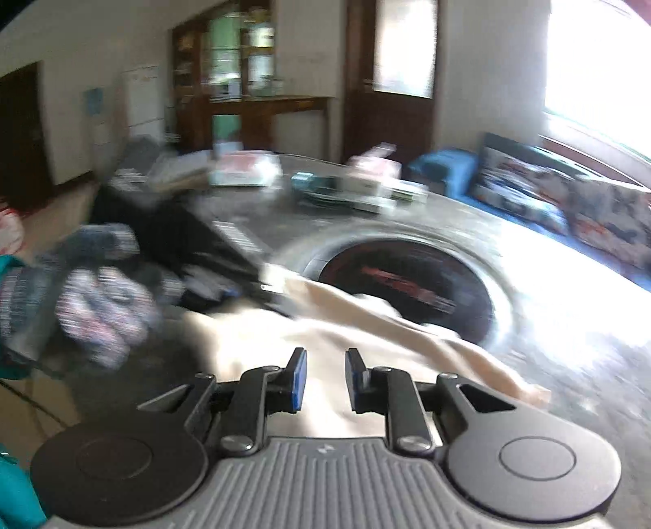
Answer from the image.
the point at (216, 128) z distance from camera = 3.5 meters
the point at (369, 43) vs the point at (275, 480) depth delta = 2.1 meters
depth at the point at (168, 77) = 3.4 meters
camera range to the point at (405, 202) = 0.6 meters
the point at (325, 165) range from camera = 0.8 meters
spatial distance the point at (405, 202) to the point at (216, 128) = 3.8 meters
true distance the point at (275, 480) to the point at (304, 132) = 3.1 meters
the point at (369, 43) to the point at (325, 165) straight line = 2.4 meters
